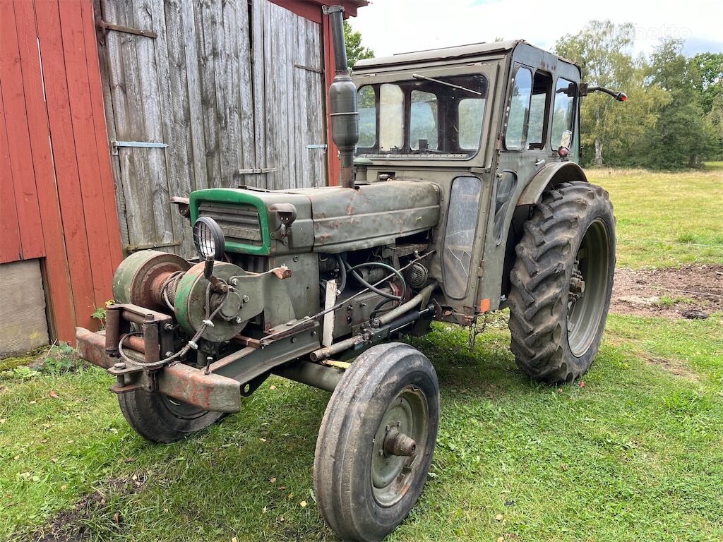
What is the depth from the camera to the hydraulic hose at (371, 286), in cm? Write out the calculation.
Edges: (349, 267), (406, 295)
True span across the view ~ 38.7 cm
Span in the image = sqrt((406 - 349)**2 + (295 - 267)**2) = 64 px
Focal length ~ 540 px
Distance from the camera = focal length * true span / span in the image = 540 * 38.7 / 64 = 326.5 cm
